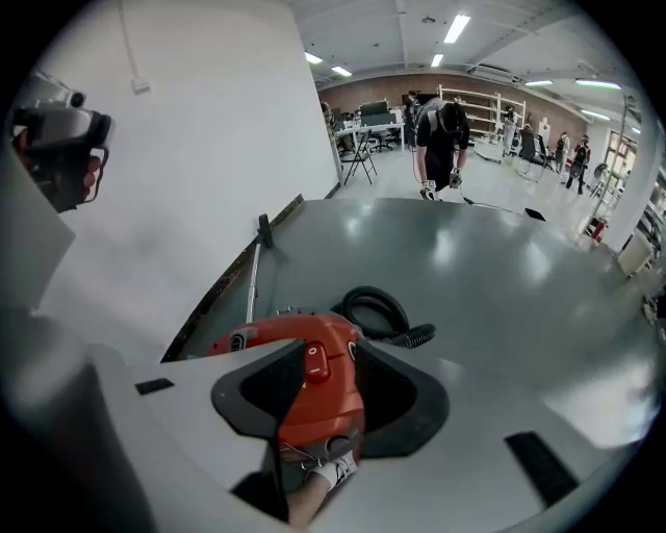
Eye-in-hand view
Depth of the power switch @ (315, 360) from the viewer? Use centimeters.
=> Around 18.8 cm.
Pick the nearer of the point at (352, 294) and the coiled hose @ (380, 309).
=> The point at (352, 294).
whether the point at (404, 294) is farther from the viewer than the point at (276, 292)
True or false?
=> False.
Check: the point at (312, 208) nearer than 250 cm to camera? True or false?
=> True.
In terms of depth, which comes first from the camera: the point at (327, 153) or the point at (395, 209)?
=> The point at (395, 209).
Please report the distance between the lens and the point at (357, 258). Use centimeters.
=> Around 88.6 cm.
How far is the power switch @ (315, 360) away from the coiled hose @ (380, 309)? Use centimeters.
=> Around 51.2 cm.
